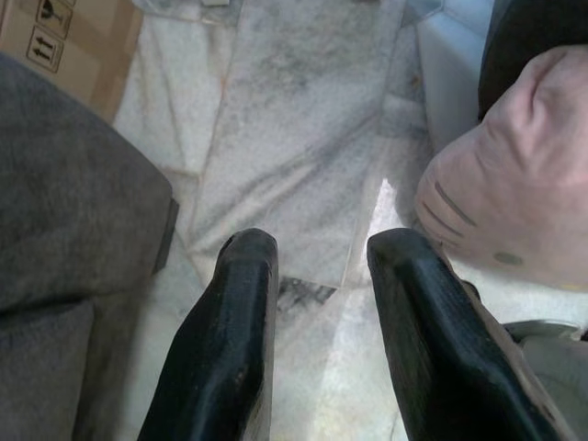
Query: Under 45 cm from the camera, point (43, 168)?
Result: Yes.
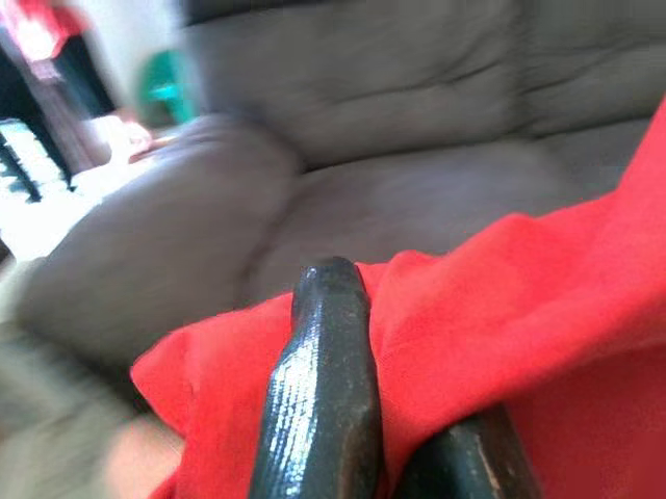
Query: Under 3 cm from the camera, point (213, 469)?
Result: No.
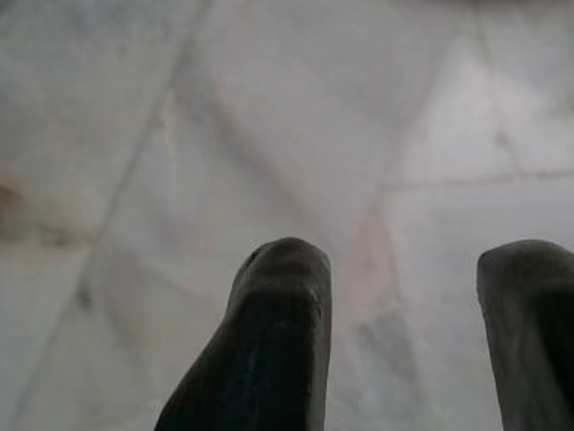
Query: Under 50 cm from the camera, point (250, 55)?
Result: No.
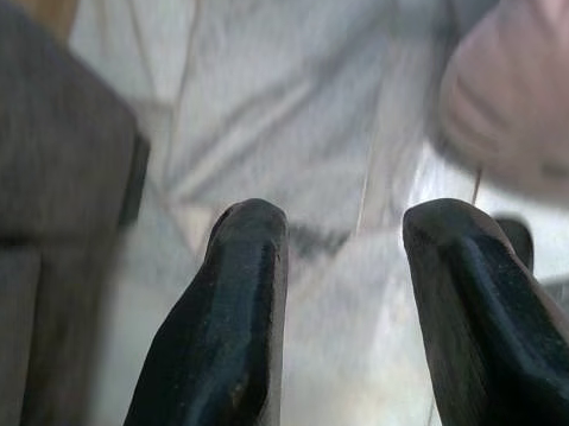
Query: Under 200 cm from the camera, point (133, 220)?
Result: Yes.
